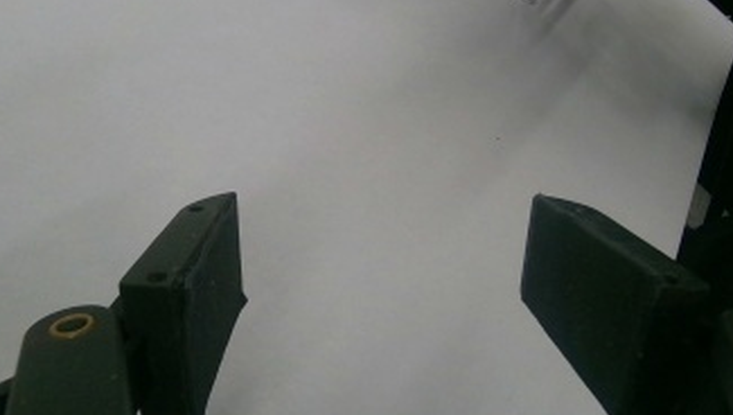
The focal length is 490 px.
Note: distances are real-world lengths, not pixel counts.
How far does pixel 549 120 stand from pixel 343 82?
0.12 metres

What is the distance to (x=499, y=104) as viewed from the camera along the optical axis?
0.878 feet

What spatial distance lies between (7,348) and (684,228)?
33.6 centimetres

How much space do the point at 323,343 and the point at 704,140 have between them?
12.59 inches

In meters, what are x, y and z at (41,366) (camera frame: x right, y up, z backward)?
(-0.042, -0.020, -0.059)

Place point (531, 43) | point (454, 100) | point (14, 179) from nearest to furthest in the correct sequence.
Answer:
point (14, 179) → point (454, 100) → point (531, 43)

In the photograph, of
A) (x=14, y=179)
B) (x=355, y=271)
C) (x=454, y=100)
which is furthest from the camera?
(x=454, y=100)

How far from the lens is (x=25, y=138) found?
151 mm

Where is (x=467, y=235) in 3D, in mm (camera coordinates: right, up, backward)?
(43, -12, -213)

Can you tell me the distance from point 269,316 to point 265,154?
0.210 feet

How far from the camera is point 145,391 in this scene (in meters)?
0.07

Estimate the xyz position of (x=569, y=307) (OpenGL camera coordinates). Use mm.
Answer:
(39, -20, -97)

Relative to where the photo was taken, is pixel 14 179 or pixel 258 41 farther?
pixel 258 41

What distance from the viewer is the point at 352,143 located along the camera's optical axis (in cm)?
21.0

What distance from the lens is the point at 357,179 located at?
0.661 feet

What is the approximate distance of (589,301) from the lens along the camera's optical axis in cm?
9.1

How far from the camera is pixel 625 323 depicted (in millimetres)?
82

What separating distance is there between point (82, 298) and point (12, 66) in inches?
3.45

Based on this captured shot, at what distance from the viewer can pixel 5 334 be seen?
0.12 meters

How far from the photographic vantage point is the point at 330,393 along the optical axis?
15.5 cm

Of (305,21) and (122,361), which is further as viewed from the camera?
(305,21)

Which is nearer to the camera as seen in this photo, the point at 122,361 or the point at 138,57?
the point at 122,361

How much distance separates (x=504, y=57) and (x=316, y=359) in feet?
0.70
